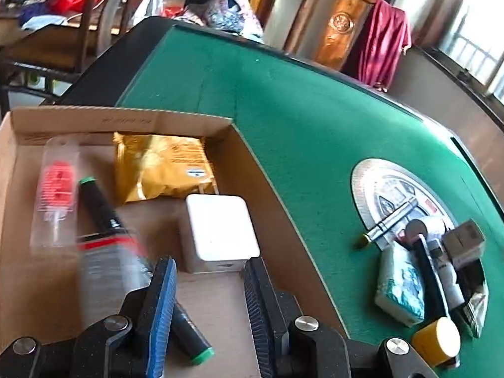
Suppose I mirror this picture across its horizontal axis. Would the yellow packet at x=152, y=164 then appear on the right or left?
left
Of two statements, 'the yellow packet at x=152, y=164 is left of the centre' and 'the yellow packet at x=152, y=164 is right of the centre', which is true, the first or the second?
the first
